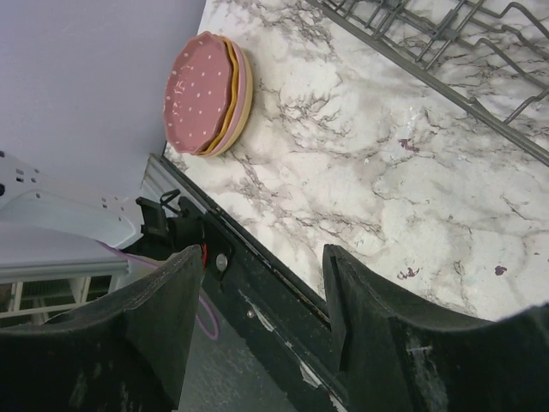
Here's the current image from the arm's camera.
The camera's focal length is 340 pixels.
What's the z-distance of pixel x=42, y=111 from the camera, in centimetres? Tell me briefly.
Pixel x=42, y=111 appears at a camera distance of 62.8 cm.
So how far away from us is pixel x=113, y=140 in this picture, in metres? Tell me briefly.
Along the camera's viewing axis, pixel x=113, y=140 is 0.730 m out.
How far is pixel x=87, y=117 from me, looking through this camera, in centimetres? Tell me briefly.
In this image, the depth of pixel x=87, y=117 is roughly 67.8 cm.
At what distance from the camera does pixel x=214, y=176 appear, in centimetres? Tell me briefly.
Measured from the camera, pixel x=214, y=176 is 60.5 cm away.
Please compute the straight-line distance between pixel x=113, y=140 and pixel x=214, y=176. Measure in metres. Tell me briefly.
Pixel x=214, y=176 lies at a distance from pixel x=113, y=140 of about 0.290 m.
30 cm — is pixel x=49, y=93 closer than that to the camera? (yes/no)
no
